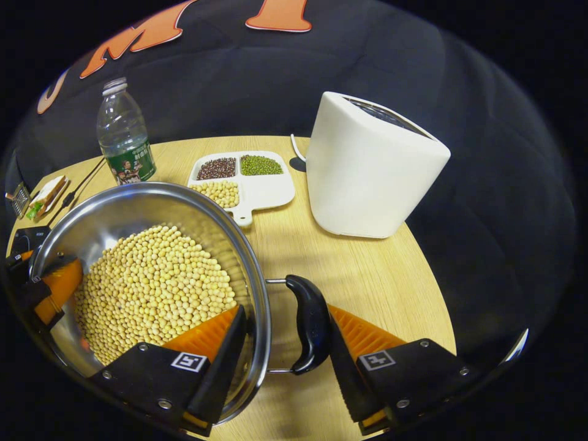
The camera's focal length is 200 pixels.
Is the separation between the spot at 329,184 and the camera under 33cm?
Yep
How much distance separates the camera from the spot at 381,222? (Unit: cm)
Roughly 20.7cm.
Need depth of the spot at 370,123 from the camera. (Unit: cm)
13.5cm.
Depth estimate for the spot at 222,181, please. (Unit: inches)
It's 9.8in away.
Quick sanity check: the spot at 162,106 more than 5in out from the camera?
Yep
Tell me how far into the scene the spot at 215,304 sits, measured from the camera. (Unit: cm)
The spot at 215,304 sits about 13.8cm away.
